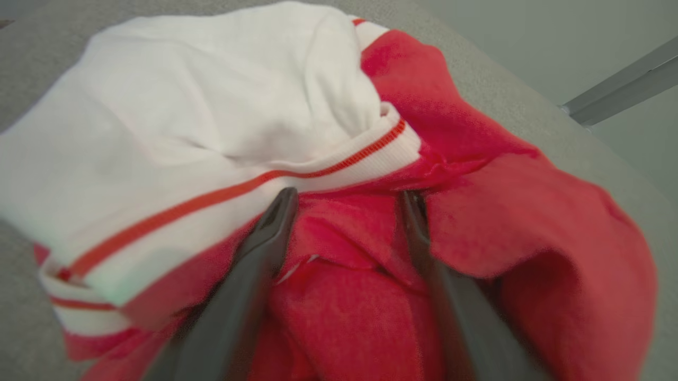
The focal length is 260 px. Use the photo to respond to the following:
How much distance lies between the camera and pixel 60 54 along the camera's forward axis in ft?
0.356

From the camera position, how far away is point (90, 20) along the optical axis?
0.393 ft

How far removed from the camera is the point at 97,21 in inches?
4.75

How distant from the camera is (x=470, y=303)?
62 millimetres
